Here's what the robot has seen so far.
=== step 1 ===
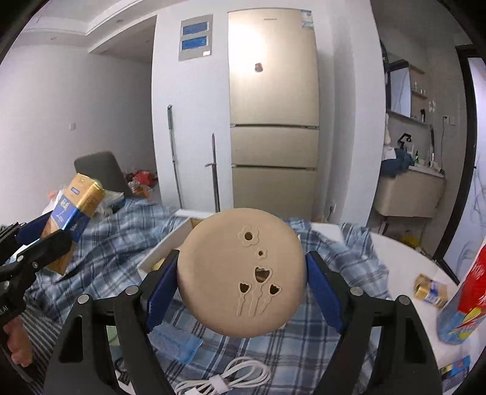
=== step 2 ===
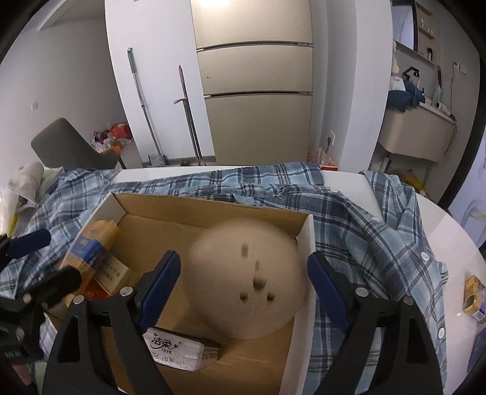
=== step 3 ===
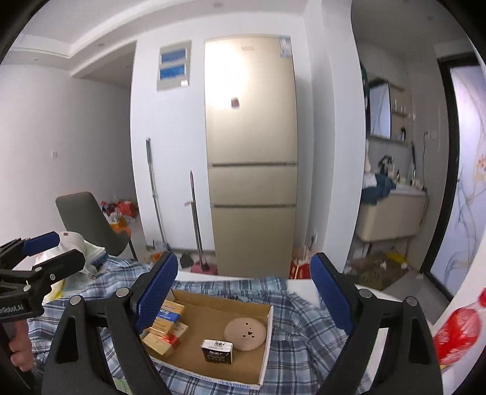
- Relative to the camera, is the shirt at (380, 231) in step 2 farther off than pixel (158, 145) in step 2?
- no
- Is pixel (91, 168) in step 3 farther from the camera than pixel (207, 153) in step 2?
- yes
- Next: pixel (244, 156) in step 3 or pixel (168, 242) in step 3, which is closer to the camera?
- pixel (244, 156) in step 3
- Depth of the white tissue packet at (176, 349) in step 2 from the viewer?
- 2.8 inches
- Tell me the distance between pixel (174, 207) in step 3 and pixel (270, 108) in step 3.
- 49.6 inches
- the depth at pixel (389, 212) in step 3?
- 42.9 inches
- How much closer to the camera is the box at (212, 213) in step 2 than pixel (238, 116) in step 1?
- 32.3 inches
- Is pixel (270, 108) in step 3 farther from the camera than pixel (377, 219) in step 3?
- no
